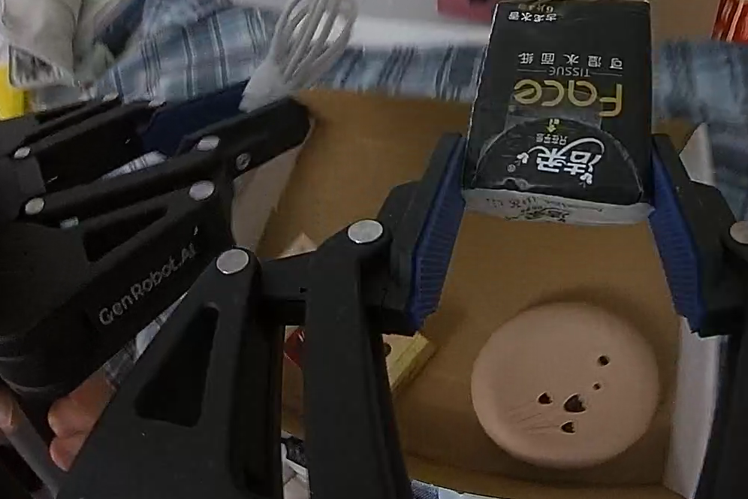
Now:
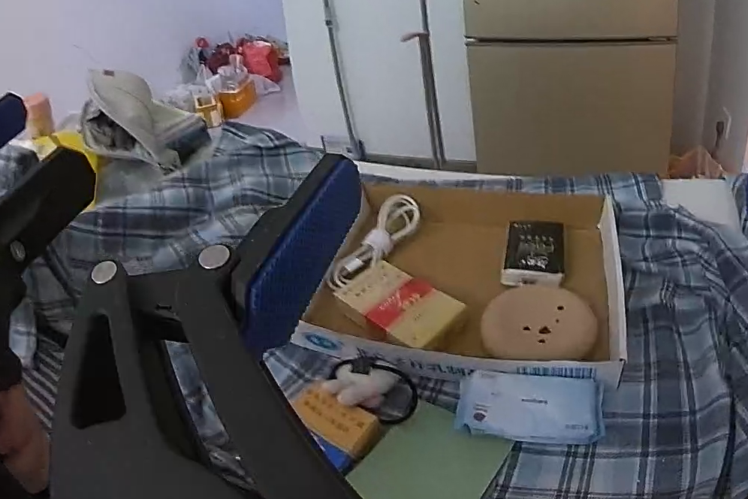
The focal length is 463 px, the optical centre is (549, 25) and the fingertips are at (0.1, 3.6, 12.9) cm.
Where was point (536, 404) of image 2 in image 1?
out of view
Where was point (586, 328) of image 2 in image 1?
[644, 398]
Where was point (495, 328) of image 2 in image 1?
[489, 393]
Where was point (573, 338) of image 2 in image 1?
[624, 416]
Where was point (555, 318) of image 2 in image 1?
[593, 382]
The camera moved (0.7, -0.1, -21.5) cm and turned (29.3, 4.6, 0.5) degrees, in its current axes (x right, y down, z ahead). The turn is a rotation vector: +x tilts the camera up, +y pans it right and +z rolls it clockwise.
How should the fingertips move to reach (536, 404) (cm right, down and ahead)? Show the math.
In image 1: out of view, so can't triangulate
Depth by eye ≈ 19.2 cm
Right of the camera ≈ -0.8 cm
Down from the camera ≈ 21.0 cm
From the fingertips = (right, down, depth) - fingertips = (-0.8, 21.0, 19.2) - (0.1, 3.6, 12.9) = (-0.9, 17.4, 6.3) cm
Is that point where the fingertips would close? no
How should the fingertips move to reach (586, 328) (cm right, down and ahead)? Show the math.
In image 1: (644, 398)
Lens distortion: too large to triangulate
Depth by eye ≈ 26.8 cm
Right of the camera ≈ 2.5 cm
Down from the camera ≈ 20.8 cm
From the fingertips = (right, down, depth) - fingertips = (2.5, 20.8, 26.8) - (0.1, 3.6, 12.9) = (2.4, 17.2, 13.9) cm
Is that point where the fingertips would close? no
